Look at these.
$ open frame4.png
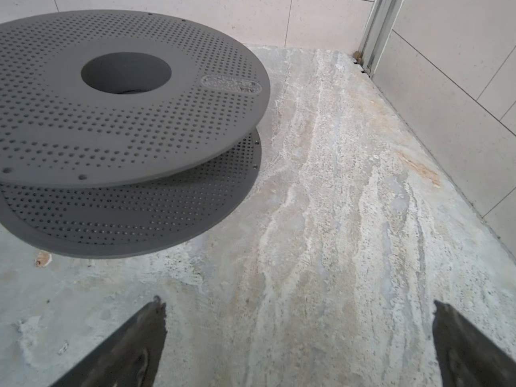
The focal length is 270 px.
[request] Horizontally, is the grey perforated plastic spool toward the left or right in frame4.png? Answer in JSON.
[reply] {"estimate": "left"}
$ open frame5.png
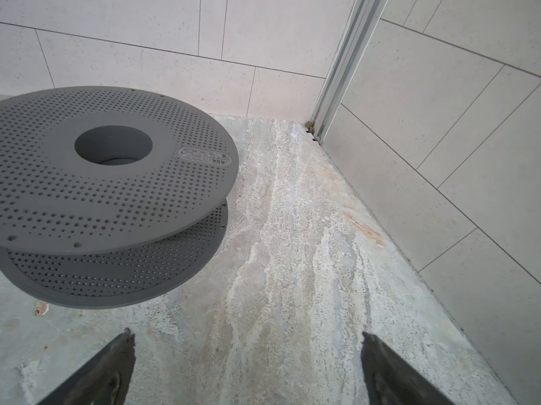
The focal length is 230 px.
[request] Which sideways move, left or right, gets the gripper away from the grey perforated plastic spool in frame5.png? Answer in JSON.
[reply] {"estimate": "right"}
